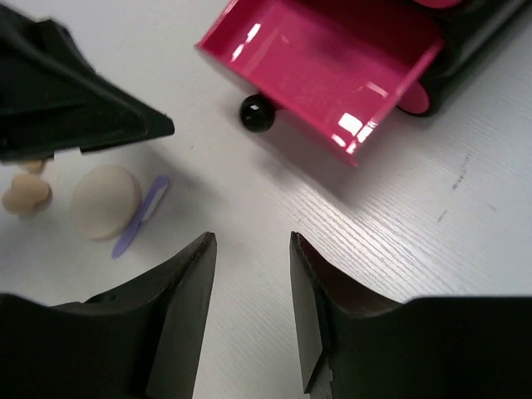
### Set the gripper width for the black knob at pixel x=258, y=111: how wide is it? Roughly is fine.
Just about 3 centimetres.

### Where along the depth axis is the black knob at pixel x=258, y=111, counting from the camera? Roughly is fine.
Somewhere near 25 centimetres.

